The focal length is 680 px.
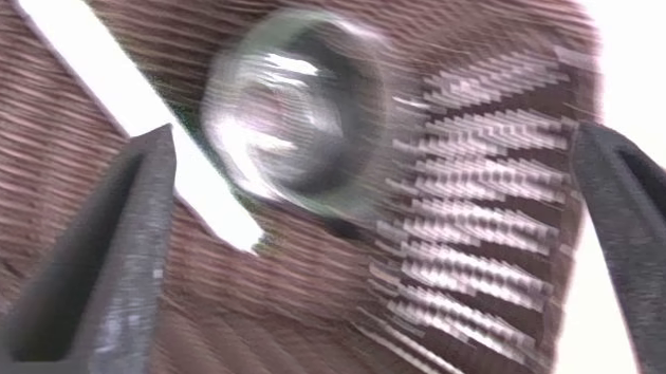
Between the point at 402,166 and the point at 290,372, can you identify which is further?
the point at 402,166

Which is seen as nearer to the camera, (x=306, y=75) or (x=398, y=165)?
(x=306, y=75)

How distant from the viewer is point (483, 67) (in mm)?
329

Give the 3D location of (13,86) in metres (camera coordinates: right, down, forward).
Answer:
(-0.123, -0.039, 0.257)

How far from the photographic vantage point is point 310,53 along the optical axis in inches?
12.40

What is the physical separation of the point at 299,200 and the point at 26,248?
0.117m

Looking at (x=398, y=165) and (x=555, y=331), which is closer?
(x=555, y=331)

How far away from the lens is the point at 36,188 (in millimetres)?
262

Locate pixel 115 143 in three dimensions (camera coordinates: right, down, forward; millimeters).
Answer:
(-90, -18, 278)

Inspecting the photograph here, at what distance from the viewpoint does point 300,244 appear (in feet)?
1.083

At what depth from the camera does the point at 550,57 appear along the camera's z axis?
0.306 m

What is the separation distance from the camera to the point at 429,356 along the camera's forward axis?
1.061 feet

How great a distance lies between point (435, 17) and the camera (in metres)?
0.308

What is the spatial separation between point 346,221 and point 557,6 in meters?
0.140

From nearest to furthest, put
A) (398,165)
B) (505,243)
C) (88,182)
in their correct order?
(88,182) < (505,243) < (398,165)

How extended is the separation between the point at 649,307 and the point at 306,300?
0.782 ft

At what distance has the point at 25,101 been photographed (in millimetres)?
260

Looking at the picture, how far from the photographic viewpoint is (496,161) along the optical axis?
12.84 inches

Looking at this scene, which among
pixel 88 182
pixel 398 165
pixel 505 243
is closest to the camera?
pixel 88 182

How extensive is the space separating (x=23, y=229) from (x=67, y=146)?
0.036 meters

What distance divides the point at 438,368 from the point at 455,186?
0.086 metres

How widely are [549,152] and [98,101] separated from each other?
19.5 centimetres

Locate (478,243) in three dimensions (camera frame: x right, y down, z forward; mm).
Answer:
(68, 26, 323)
